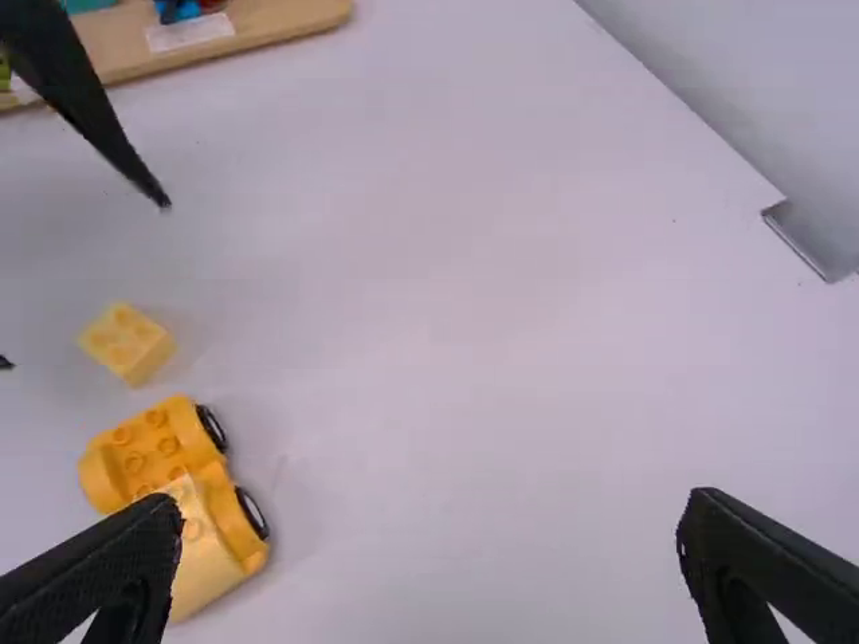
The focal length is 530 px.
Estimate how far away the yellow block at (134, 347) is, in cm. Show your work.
True span ≈ 4.0 cm
Edges: (97, 319), (159, 366)
Span in pixels = sqrt((159 - 97)^2 + (366 - 319)^2) = 78 px
Distance from the camera = focal length * true span / span in pixels = 530 * 4.0 / 78 = 27.2 cm
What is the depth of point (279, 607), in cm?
23.8
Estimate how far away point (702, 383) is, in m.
0.296
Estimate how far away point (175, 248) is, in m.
0.328
